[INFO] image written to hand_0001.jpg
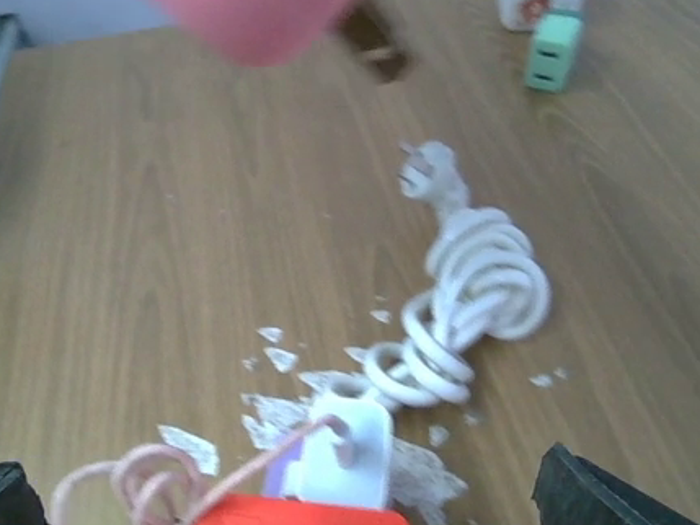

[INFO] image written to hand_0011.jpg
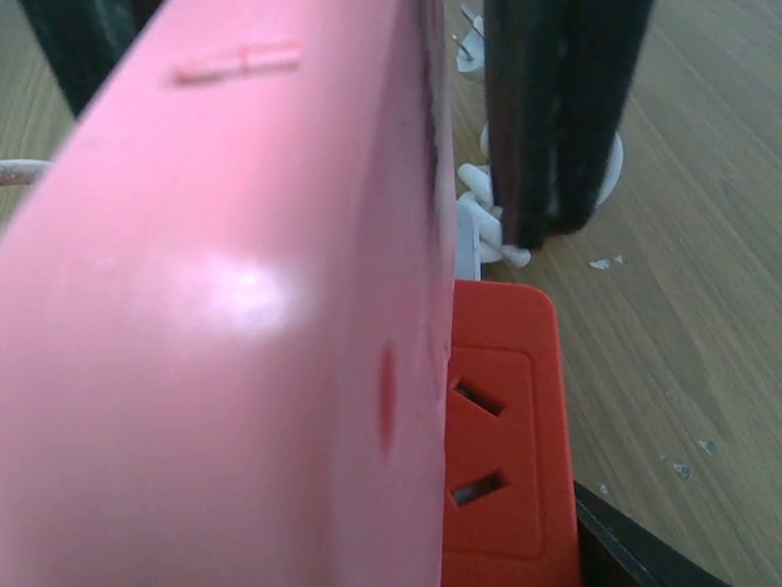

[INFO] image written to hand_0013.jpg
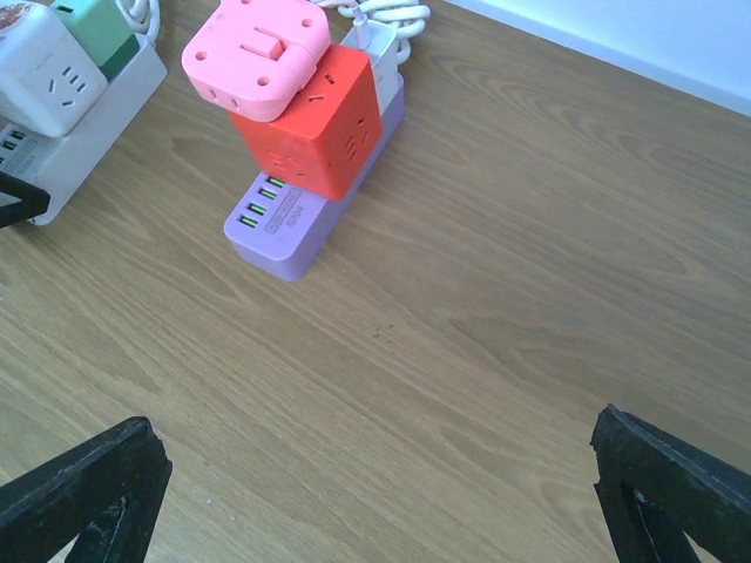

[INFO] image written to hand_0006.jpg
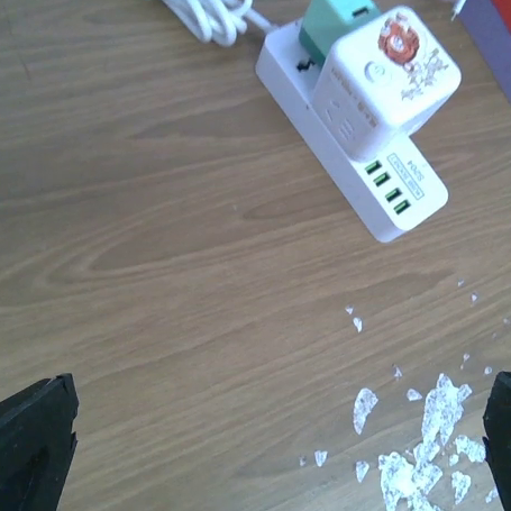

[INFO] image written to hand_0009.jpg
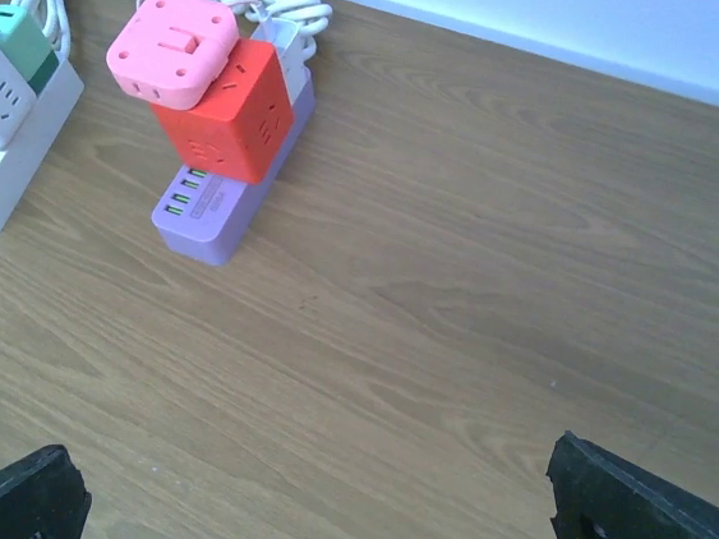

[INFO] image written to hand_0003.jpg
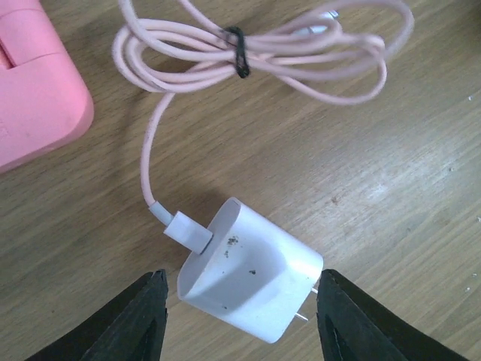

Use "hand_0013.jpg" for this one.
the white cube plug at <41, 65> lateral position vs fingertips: Left 7.7 inches.
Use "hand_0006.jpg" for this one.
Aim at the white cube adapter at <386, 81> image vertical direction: Up.
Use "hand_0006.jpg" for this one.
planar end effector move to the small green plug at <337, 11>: Right 1.3 inches, up 3.3 inches.
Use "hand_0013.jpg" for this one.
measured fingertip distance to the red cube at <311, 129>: 6.6 inches.
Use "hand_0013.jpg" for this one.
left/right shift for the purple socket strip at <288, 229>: Left 2.1 inches.
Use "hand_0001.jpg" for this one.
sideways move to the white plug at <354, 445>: Right 0.8 inches.
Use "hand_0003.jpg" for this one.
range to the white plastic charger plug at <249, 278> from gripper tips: 0.5 inches.
